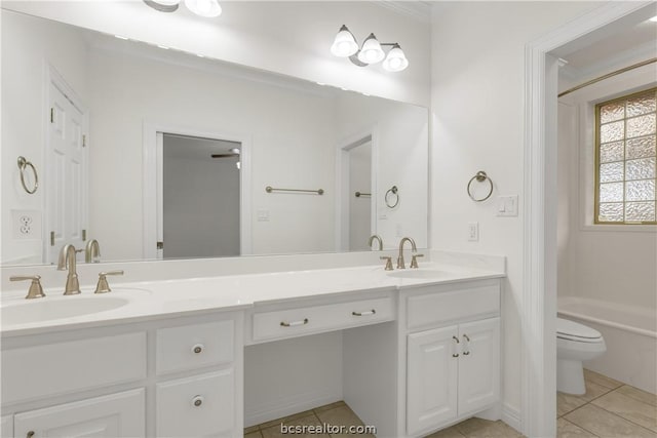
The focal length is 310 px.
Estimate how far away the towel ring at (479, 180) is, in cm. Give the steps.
Endpoints: (469, 198), (491, 178)
Physical size ≈ 17.2 cm
Size in pixels = √((491 − 469)² + (198 − 178)²) = 30 px
Distance = focal length × physical size ÷ size in pixels = 310 × 17.2 ÷ 30 = 177.7 cm
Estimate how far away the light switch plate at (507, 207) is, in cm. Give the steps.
Endpoints: (507, 195), (507, 217)
Physical size ≈ 11.8 cm
Size in pixels = 217 − 195 = 22 px
Distance = focal length × physical size ÷ size in pixels = 310 × 11.8 ÷ 22 = 166.3 cm
